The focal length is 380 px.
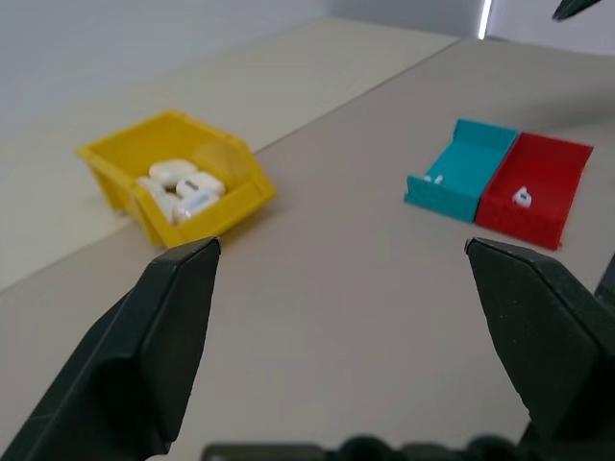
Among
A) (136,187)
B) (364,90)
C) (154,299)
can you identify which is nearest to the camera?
(154,299)

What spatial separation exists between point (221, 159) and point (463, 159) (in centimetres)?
27.0

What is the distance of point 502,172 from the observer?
0.391 metres

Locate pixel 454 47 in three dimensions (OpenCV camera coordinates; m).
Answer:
(0.286, -0.365, 0.739)

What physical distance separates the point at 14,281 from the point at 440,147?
1.558 feet

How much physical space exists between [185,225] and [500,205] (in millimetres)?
273

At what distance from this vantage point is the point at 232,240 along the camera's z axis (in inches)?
14.36

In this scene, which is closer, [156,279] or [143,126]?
[156,279]

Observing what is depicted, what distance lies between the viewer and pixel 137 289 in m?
0.069

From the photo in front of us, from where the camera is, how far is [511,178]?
1.310 ft

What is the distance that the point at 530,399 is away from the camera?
74 millimetres

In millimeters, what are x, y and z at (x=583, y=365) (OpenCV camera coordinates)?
(45, 22, 61)

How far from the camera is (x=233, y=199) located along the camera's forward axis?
0.348 meters

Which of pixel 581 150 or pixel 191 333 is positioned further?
pixel 581 150

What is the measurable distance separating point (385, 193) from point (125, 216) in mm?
281

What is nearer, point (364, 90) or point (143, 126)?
point (143, 126)

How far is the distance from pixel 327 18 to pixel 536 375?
1032 millimetres

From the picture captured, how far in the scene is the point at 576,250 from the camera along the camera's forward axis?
319 mm

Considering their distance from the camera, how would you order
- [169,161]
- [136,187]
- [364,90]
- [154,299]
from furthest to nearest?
[364,90]
[169,161]
[136,187]
[154,299]

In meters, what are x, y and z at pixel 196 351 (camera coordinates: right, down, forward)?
(-0.024, 0.026, 0.081)

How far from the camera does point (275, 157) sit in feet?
1.545

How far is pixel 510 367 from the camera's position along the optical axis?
8.2 centimetres
